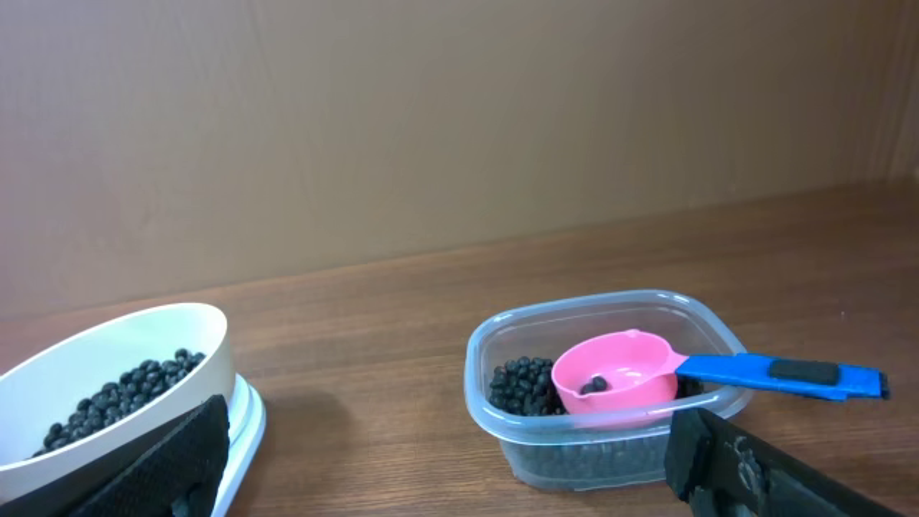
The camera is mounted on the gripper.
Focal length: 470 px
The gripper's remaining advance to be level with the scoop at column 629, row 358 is 18.4 cm.
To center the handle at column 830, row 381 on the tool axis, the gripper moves 16.7 cm to the right and 6.4 cm down.
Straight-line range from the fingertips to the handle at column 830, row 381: 20.2 cm.
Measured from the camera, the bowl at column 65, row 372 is 35.7 cm away.
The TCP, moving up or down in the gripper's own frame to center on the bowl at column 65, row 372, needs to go 15.8 cm down.
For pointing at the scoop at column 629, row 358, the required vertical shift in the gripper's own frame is down.
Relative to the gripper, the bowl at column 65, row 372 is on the left.
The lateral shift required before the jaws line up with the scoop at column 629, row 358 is 11.6 cm to the right.
